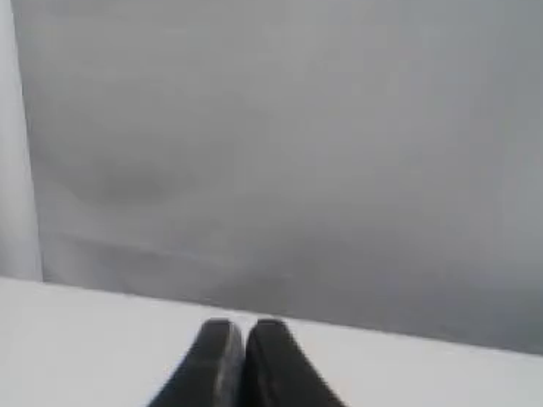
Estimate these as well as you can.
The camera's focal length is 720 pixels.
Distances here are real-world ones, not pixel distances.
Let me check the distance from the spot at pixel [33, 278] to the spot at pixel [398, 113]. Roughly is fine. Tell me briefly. Estimated: 17 inches.
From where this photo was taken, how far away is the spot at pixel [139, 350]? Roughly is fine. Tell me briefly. 22 inches or so.
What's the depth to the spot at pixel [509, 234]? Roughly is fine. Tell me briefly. Close to 25 inches.
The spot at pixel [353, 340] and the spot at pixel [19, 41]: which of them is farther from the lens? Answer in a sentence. The farther one is the spot at pixel [19, 41].
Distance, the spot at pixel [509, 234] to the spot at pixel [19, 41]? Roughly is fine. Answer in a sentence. It comes to 19 inches.
